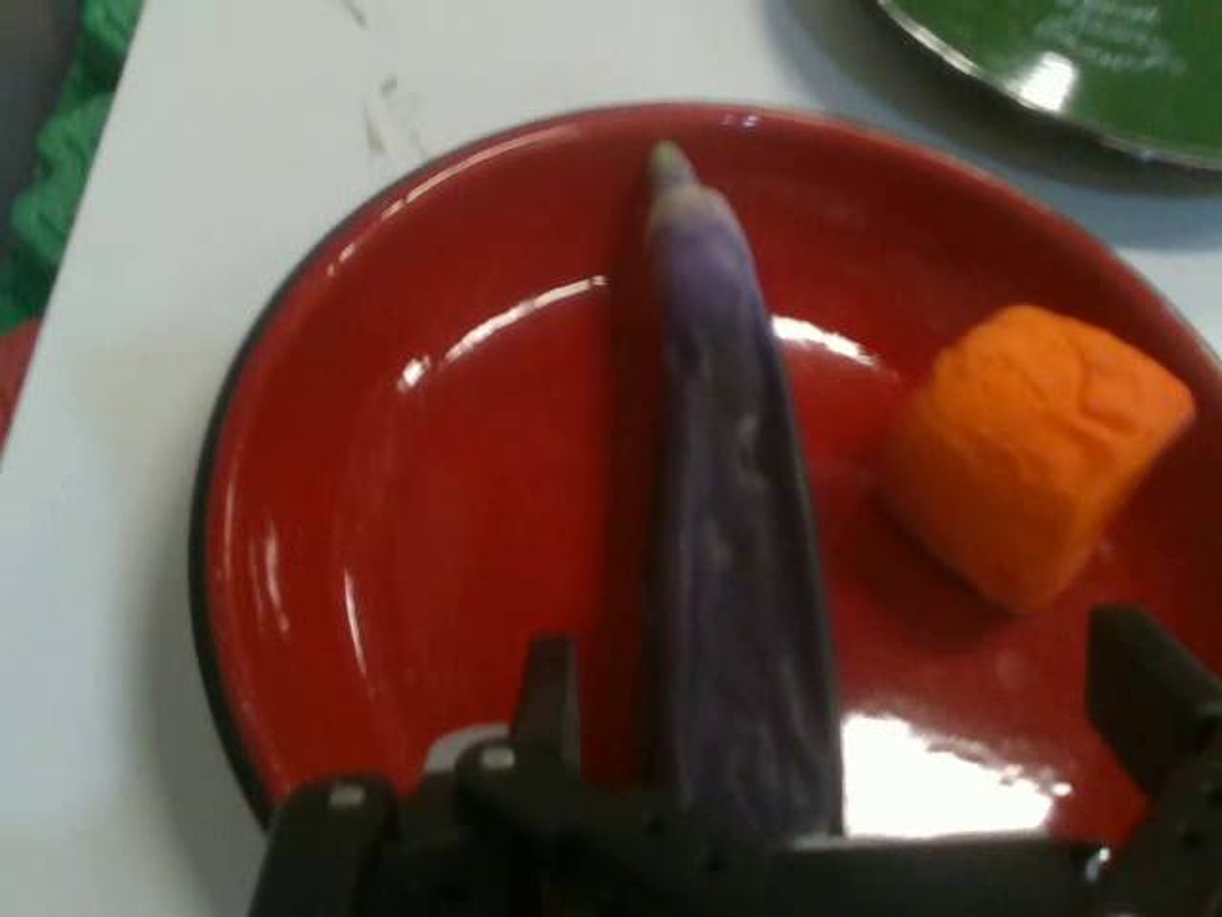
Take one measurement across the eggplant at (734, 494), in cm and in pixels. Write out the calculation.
Real size ≈ 3.3 cm
Edges: (655, 496), (808, 494)
Apparent size = √((808 - 655)² + (496 - 494)²) = 153 px
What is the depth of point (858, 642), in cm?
26.7
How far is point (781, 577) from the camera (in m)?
0.234
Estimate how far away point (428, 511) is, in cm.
26.9
